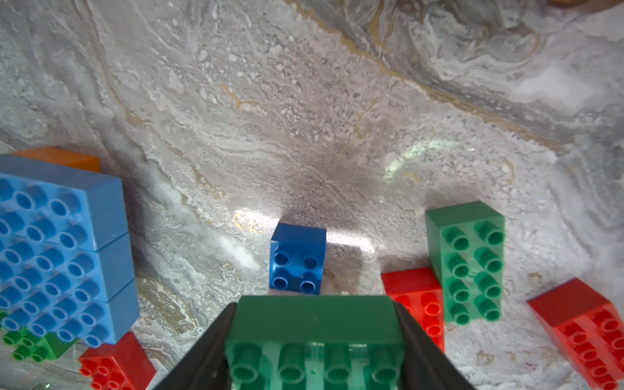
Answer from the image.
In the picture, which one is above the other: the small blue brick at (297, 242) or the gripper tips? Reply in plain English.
In the picture, the small blue brick at (297, 242) is above the gripper tips.
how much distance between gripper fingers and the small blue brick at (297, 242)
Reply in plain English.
The small blue brick at (297, 242) is 3.8 centimetres away.
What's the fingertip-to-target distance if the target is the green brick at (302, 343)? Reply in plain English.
2.1 centimetres away.
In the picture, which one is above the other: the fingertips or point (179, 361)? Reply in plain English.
In the picture, the fingertips are above point (179, 361).
